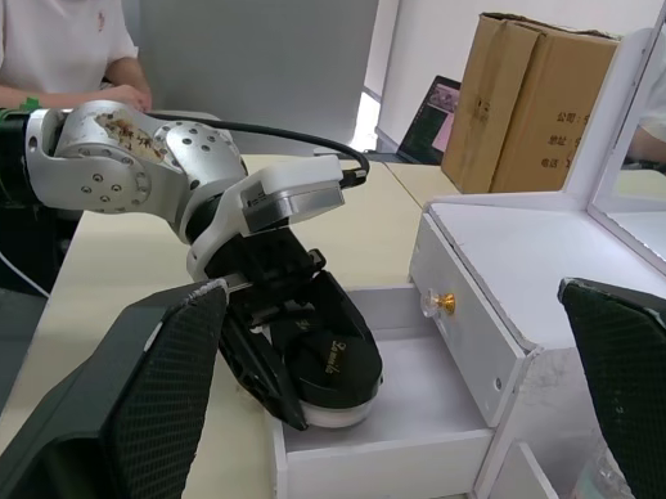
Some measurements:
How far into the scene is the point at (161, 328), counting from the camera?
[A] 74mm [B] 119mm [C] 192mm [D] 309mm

[A]

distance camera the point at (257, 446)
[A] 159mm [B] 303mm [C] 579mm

[B]

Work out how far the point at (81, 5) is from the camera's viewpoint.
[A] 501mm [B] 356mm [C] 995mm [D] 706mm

[C]

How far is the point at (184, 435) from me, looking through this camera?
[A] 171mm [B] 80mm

[B]

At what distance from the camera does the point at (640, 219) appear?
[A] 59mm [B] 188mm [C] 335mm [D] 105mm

[C]

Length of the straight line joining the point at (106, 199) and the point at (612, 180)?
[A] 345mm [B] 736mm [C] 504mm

[A]

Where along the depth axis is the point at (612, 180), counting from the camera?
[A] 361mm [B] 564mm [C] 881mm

[A]

